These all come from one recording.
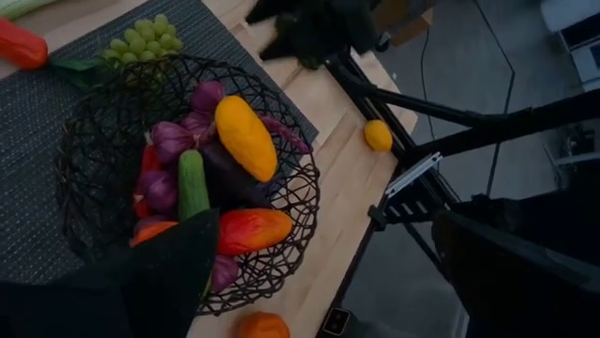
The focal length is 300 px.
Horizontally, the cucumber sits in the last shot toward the left.
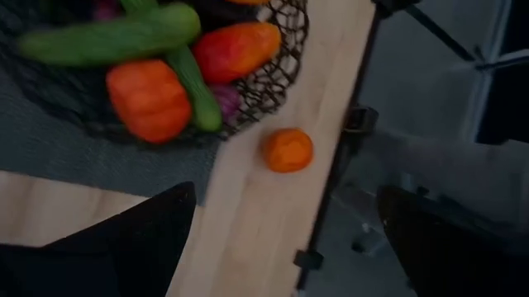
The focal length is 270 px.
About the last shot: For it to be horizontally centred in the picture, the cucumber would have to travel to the right.
